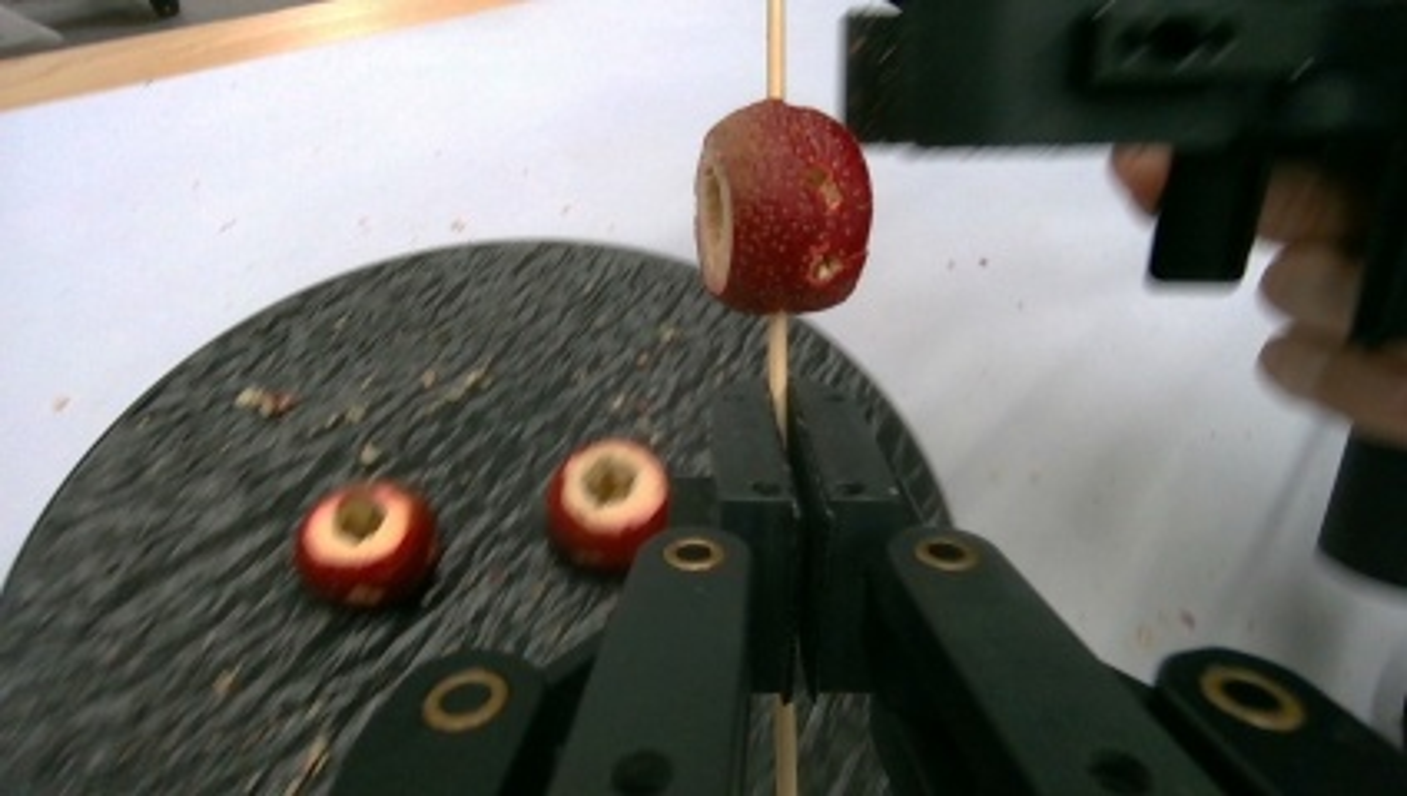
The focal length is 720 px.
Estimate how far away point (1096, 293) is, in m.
0.289
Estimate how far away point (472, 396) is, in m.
0.207
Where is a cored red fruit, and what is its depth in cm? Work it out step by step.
Position in the image: (784, 217)
Endpoints: (783, 104), (783, 310)
Size in the image = 310 - 104 = 206 px
True size ~ 2.3 cm
Distance = focal length * true size / size in the image = 720 * 2.3 / 206 = 8.0 cm
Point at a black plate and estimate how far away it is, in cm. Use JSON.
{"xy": [466, 356], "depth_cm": 21.4}
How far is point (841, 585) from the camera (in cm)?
7.6
